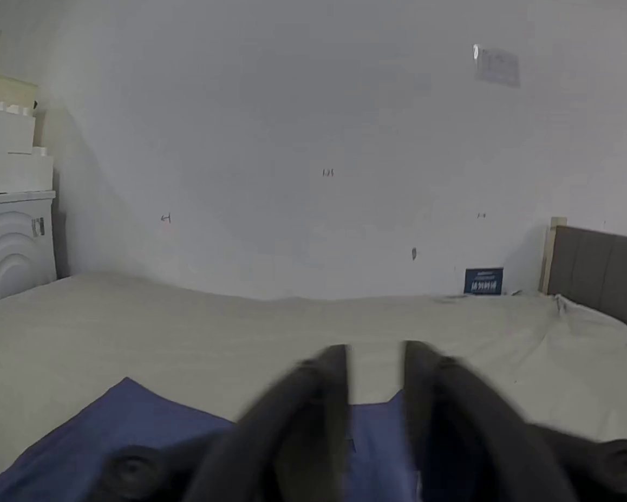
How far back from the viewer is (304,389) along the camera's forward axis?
8.3cm

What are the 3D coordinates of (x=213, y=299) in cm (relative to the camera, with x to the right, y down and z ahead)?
(-37.1, 17.9, 110.3)

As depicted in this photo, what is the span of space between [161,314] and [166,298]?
0.155 meters

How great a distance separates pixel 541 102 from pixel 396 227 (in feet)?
2.856

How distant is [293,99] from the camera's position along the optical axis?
3.442 feet

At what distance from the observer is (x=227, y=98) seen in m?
1.064

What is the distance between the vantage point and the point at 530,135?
39.25 inches

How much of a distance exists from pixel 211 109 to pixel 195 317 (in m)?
0.750

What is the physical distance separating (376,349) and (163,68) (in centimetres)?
130.3

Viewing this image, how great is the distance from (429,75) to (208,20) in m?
0.950

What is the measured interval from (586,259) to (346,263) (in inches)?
34.96

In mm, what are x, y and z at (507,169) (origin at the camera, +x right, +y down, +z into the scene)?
(774, -318, 1036)

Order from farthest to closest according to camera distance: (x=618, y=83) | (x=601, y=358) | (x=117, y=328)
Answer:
(x=618, y=83)
(x=117, y=328)
(x=601, y=358)

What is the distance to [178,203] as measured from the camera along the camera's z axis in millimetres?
1157

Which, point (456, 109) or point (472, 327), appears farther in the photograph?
point (456, 109)

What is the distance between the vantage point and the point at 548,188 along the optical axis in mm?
1033

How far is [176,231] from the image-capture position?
1.179m

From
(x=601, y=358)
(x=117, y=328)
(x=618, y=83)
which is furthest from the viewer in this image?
(x=618, y=83)

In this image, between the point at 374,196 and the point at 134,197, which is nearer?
the point at 374,196

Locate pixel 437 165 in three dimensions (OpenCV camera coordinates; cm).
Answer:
(46.0, -32.0, 105.8)

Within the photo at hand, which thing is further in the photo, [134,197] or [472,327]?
[134,197]

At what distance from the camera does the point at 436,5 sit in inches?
36.09

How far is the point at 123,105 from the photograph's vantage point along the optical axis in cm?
110.2
